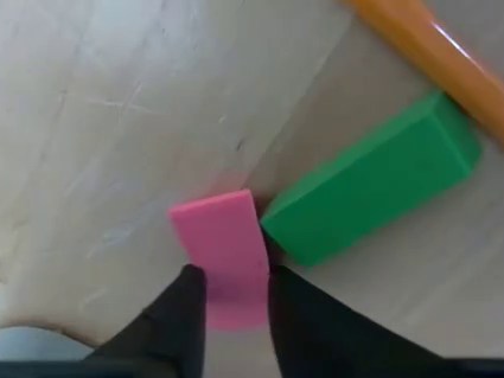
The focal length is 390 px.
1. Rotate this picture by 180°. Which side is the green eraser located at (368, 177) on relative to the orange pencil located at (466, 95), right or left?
Right
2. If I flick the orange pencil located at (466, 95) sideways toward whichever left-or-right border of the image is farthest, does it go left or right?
Left
